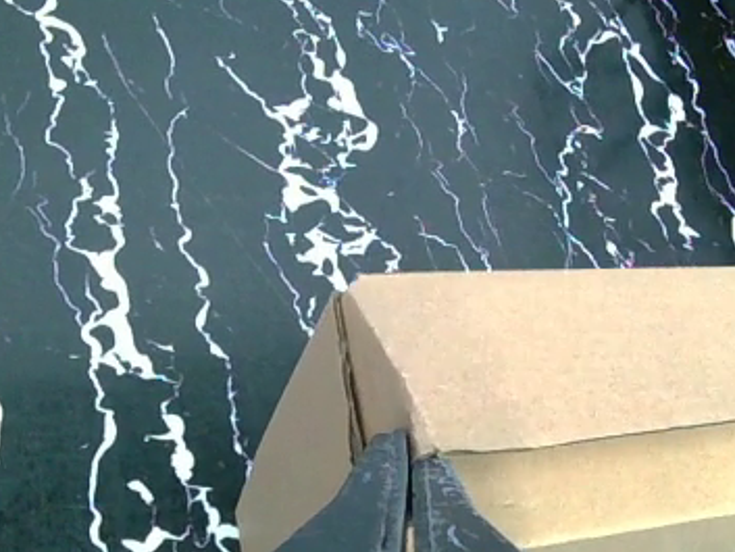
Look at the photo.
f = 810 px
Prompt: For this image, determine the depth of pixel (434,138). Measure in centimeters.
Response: About 44.8cm.

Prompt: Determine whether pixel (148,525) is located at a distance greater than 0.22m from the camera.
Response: Yes.

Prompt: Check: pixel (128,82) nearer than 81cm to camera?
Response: Yes.

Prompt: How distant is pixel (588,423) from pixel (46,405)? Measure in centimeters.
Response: About 24.8cm.

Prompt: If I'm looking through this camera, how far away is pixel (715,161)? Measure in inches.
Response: About 19.8in.

